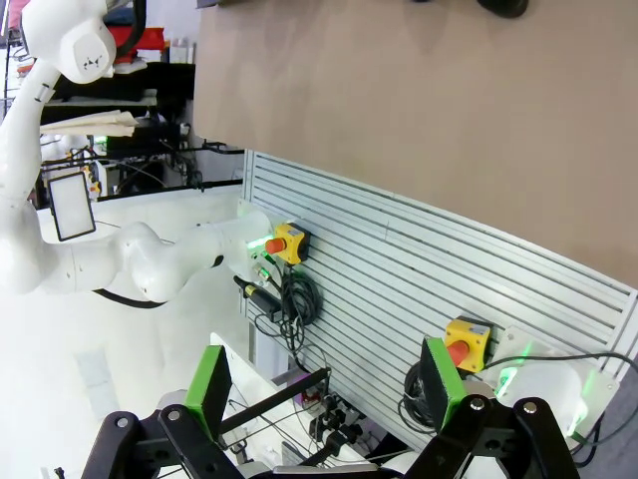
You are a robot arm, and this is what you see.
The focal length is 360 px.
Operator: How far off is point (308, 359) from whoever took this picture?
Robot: 100.5 centimetres
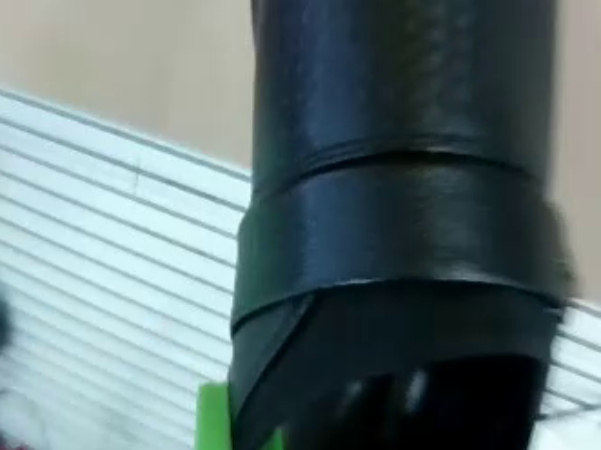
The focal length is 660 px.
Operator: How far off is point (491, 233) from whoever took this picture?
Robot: 11.6 centimetres
